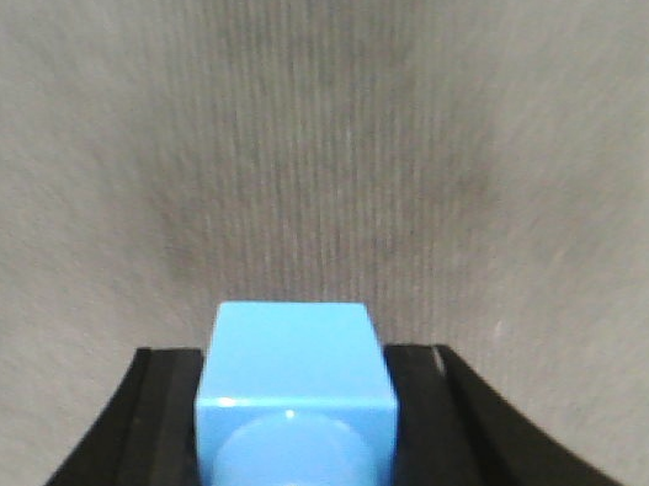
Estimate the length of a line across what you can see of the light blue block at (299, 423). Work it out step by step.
Actual span ~ 2.8 cm
Opposite edges: (196, 423), (395, 423)
Span in the image = 395 - 196 = 199 px
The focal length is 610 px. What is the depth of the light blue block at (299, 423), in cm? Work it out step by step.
Distance from the camera = focal length * actual span / span in the image = 610 * 2.8 / 199 = 8.6 cm
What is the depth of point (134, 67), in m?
0.153
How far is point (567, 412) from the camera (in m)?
0.165
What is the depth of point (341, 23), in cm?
14.8
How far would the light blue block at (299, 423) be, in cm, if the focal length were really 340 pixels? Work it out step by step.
Distance from the camera = focal length * actual span / span in the image = 340 * 2.8 / 199 = 4.8 cm
